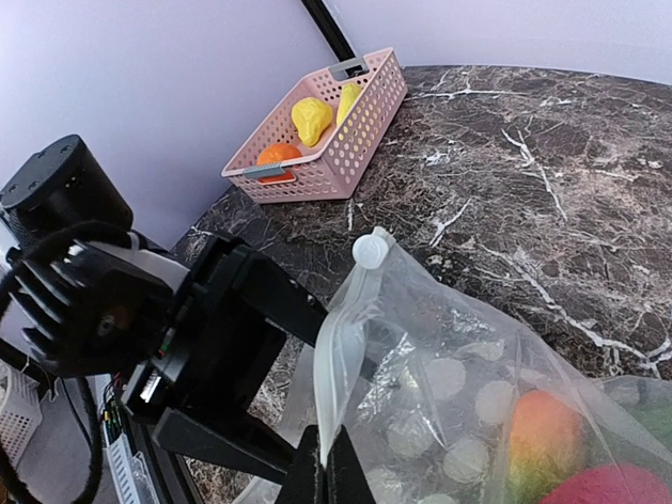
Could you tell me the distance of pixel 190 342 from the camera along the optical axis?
0.455 feet

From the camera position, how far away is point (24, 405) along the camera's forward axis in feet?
1.692

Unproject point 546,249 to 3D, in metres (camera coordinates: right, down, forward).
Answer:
(0.184, -0.003, 0.285)

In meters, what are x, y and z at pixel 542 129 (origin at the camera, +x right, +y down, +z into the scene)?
(0.246, -0.145, 0.372)

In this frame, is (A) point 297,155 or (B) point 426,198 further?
(A) point 297,155

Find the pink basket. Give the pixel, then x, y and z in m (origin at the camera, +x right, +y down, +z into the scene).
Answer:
(356,144), at (0.027, -0.140, 0.465)

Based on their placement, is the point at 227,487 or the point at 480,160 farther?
the point at 480,160

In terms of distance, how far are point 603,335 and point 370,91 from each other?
42.1 centimetres

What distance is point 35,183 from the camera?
0.429ft

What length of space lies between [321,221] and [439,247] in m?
0.176

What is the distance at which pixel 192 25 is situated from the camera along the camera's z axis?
586 mm

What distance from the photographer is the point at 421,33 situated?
60.4 centimetres

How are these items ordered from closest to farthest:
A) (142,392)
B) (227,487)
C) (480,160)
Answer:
(142,392) → (227,487) → (480,160)

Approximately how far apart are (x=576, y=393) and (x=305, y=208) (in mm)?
406

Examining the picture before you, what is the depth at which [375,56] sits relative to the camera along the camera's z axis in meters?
0.559

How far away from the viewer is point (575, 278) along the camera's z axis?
0.836 ft

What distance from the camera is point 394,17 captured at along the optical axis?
61.2 centimetres

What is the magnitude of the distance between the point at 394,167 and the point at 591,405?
36.4cm
